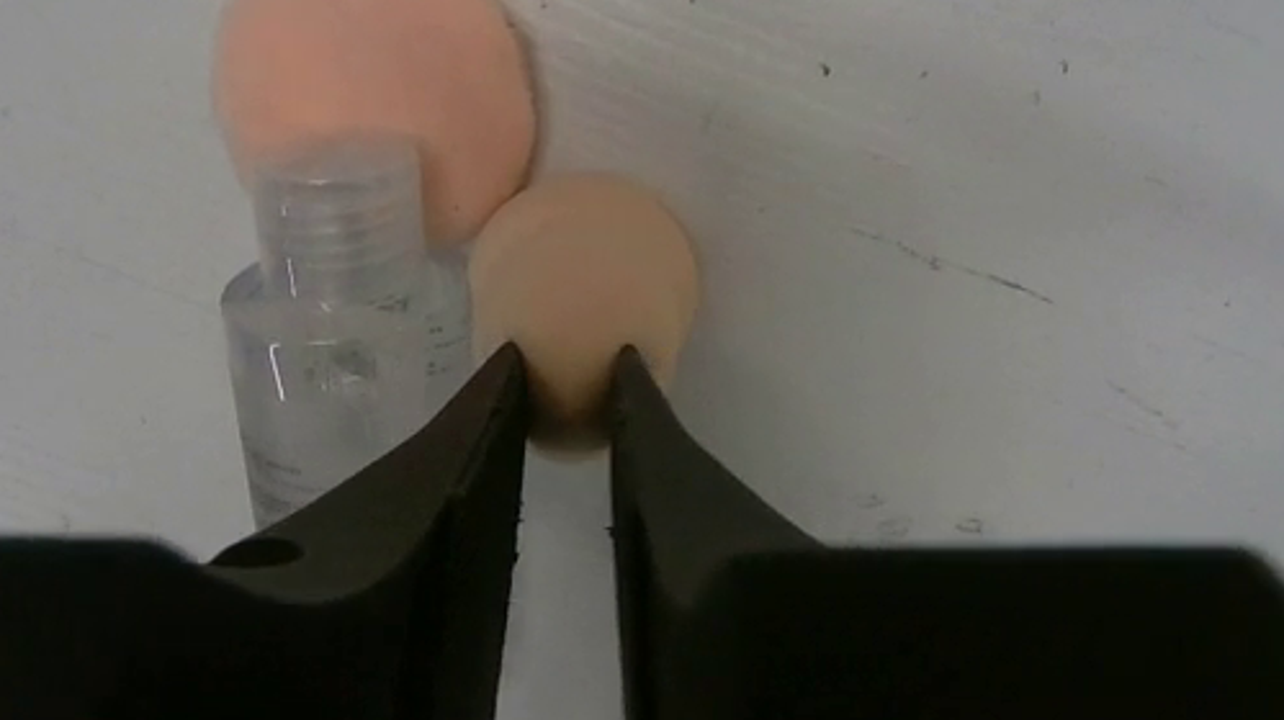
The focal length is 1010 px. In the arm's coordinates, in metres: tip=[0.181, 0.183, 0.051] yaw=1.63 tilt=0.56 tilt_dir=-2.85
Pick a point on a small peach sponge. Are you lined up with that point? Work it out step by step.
Small peach sponge: pixel (590, 284)
Going straight down, the gripper lands at: (570, 364)
Error right in the picture ≈ 0.001 m
Error up in the picture ≈ 0.009 m
Picture right, in the arm's axes = (cos(yaw), sin(yaw)) = (cos(1.63), sin(1.63)) = (-0.059, 0.998)
Picture up, in the arm's axes = (-sin(yaw), cos(yaw)) = (-0.998, -0.059)
Move = error right * picture right + error up * picture up = 0.001 * (-0.059, 0.998) + 0.009 * (-0.998, -0.059) = (-0.009, 0.000) m
Goal = tip + move = (0.181, 0.183) + (-0.009, 0.000) = (0.172, 0.183) m
Distance to move = sqrt((-0.009)^2 + 0.000^2) = 0.009 m
Lined up (within 0.02 m)? 0.009 < 0.02, so yes
